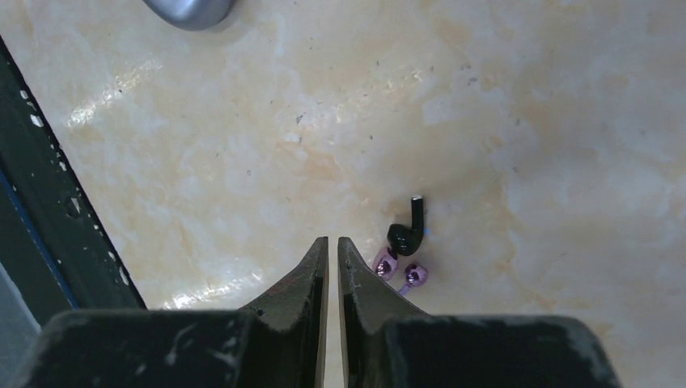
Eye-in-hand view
Query: How far into the scene is point x=44, y=263, counting from the camera?
Result: 275 millimeters
Query: Order point x=55, y=288 and point x=333, y=40 by distance to the camera: which is closest?
Result: point x=333, y=40
Query: Could you estimate how far point x=475, y=201 is from the camera?
Result: 174 millimeters
Query: Point x=620, y=177 — depth?
Result: 154 millimeters
Query: I need the actual distance from point x=428, y=283 to point x=475, y=201, not the on-screen one.
Result: 53 millimeters
Query: What is the depth value of point x=428, y=283?
Result: 193 millimeters
Query: Along the viewing direction, how far away is point x=537, y=295?
Result: 178 millimeters
